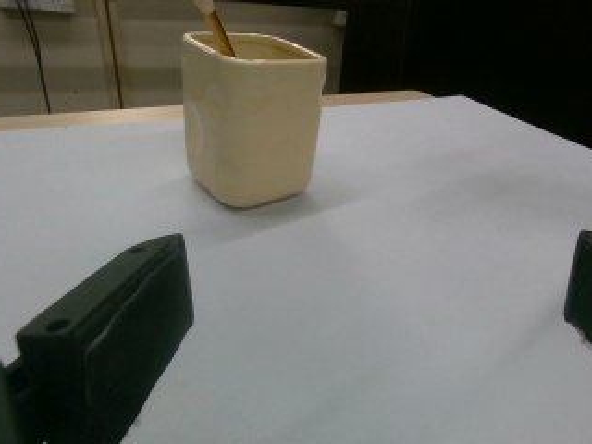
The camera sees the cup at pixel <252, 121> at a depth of 26 centimeters.
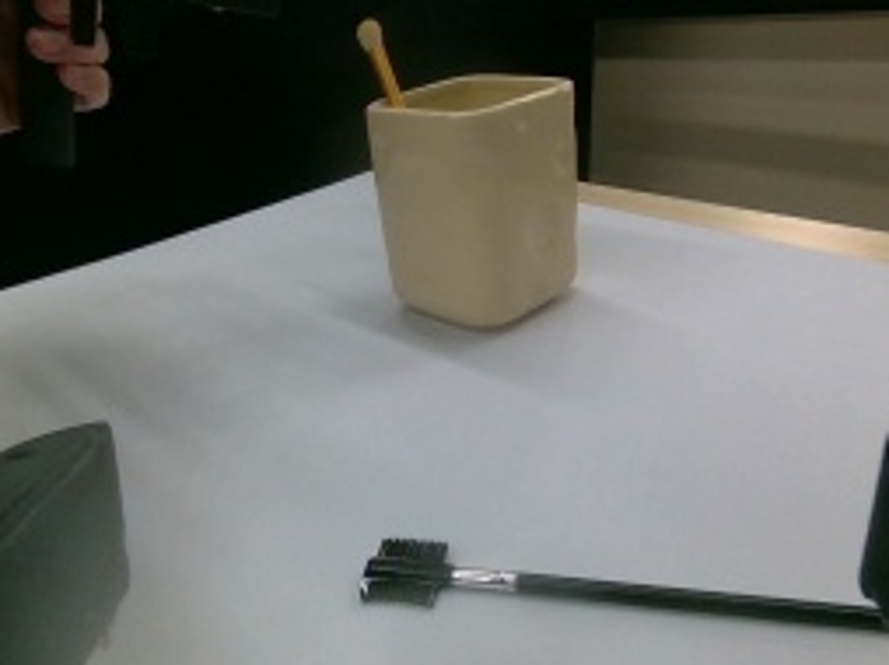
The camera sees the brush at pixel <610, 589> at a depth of 23 centimeters.
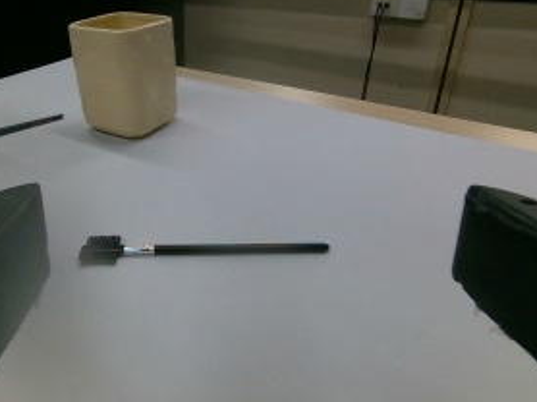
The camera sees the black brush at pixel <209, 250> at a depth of 28 centimeters.
